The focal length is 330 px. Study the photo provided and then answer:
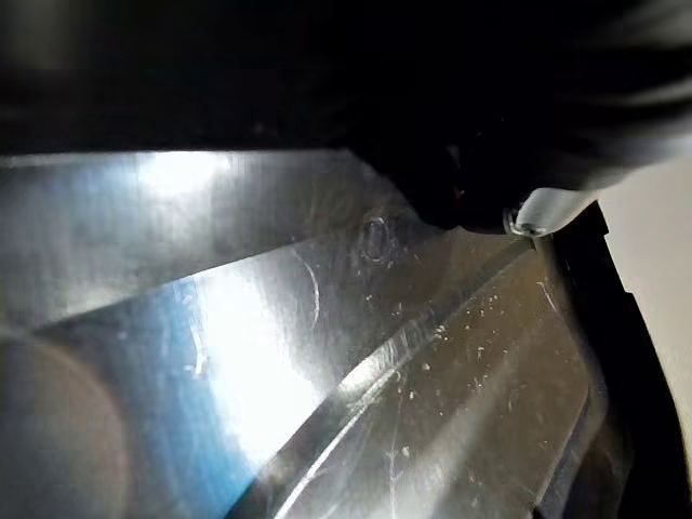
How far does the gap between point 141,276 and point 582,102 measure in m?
0.125

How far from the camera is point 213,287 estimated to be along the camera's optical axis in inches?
3.79

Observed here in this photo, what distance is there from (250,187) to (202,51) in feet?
0.121

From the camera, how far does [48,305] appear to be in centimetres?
7.4

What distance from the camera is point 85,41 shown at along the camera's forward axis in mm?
73

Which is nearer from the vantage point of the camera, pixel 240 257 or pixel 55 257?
pixel 55 257

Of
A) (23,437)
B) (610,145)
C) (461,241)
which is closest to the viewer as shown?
(23,437)

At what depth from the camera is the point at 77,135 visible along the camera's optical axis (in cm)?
7.6

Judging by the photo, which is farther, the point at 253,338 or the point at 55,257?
the point at 253,338

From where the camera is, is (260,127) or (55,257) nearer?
(55,257)

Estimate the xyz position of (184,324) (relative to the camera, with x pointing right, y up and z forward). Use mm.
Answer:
(-48, -16, 91)

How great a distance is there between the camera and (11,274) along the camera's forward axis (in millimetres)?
70

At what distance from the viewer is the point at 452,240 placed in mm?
154

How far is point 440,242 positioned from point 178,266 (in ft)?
0.350

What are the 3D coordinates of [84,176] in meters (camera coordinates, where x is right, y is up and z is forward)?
(-0.066, 0.022, 0.079)

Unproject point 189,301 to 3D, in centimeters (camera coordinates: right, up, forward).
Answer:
(-4.7, -0.9, 9.2)

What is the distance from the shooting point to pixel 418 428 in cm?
11.9

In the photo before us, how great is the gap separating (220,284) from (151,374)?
0.095 ft

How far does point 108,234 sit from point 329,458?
0.313 ft

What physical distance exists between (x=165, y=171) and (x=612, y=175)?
13.1 centimetres

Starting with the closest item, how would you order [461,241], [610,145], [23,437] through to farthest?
[23,437] < [610,145] < [461,241]

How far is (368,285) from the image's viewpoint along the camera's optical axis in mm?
120

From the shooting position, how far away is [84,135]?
0.253 ft
